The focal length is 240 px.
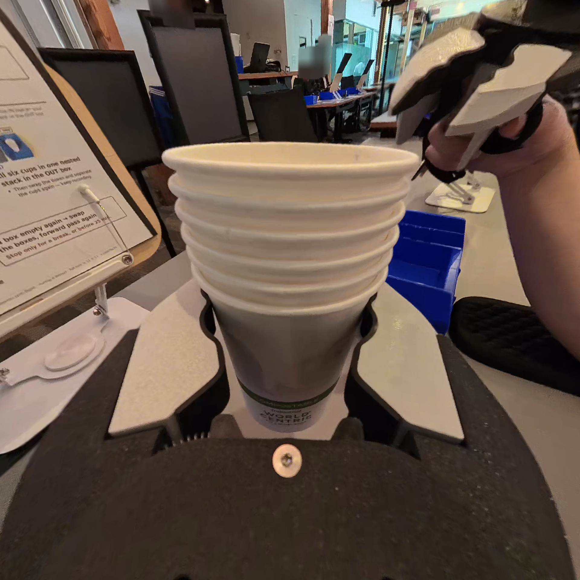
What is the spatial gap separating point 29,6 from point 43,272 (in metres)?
4.30

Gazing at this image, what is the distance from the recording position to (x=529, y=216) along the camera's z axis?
0.27m

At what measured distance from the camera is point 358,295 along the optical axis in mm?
86

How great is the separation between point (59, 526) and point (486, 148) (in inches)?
10.86

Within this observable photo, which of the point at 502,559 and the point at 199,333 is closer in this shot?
the point at 502,559

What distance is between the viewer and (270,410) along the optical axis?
123 millimetres

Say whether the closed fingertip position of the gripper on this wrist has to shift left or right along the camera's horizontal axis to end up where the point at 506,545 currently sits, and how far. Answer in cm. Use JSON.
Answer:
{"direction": "right", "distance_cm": 3.8}

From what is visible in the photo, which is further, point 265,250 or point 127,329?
point 127,329

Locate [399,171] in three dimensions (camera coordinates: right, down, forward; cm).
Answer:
(2.9, -3.2, 6.6)

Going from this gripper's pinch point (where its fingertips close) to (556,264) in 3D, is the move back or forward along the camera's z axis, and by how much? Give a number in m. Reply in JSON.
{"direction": "forward", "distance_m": 0.117}

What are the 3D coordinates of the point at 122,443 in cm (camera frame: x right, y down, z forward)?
(-3.8, 3.5, 5.5)

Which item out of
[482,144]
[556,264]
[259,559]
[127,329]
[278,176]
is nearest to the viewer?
[259,559]

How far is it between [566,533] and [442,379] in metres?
0.28

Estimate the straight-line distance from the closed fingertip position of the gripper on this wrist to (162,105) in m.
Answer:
3.86

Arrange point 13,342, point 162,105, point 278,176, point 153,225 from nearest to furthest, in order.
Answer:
1. point 278,176
2. point 153,225
3. point 13,342
4. point 162,105

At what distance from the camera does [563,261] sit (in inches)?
10.10

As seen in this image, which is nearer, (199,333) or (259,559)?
(259,559)

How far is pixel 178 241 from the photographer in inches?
85.09

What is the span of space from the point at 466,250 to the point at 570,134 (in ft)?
1.06

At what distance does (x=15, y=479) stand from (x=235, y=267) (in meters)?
0.38

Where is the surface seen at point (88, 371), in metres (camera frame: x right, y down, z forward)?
(-0.280, 0.114, 0.339)

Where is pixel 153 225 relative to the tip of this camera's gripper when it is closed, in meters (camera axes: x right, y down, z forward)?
(-0.191, -0.083, 0.199)

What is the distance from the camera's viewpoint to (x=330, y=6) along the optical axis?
15.171ft

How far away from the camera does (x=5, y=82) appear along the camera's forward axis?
0.24 metres

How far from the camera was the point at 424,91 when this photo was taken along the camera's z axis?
15.3cm

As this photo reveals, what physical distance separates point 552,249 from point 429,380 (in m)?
0.31

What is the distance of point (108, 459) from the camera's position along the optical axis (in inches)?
2.06
